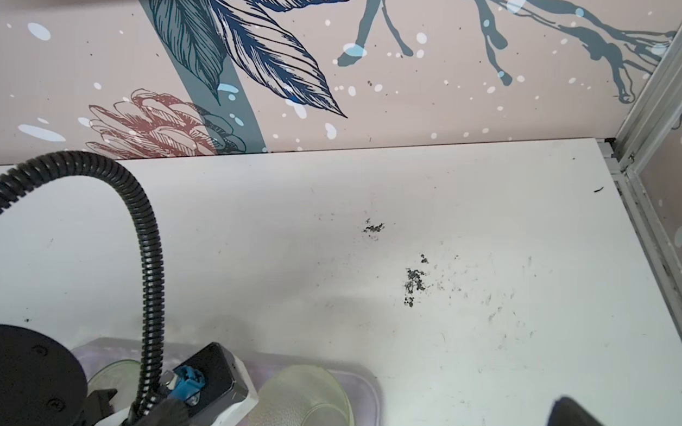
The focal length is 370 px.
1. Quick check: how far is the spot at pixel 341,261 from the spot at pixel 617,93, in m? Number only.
0.438
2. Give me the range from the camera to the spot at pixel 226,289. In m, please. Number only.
0.485
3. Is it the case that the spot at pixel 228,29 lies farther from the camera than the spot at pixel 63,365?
yes
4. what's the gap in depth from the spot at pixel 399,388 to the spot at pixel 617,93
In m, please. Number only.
0.087
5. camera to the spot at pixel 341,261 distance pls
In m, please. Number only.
0.481
